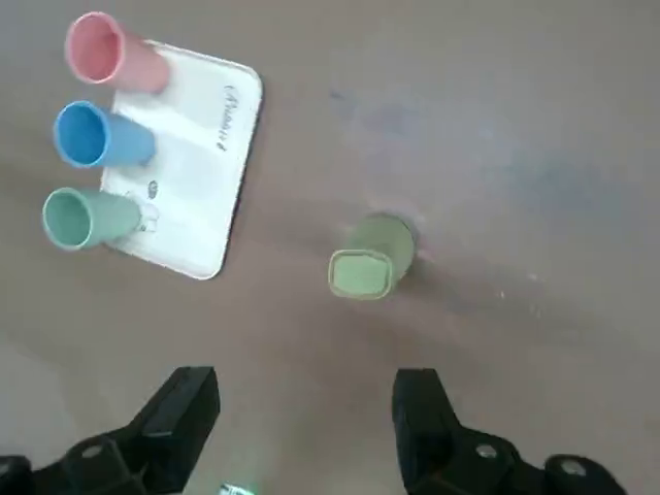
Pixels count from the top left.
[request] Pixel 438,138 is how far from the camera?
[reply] 490 millimeters.
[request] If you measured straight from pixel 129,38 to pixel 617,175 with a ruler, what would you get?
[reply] 590 millimeters.
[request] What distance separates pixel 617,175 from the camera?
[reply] 451 millimeters.
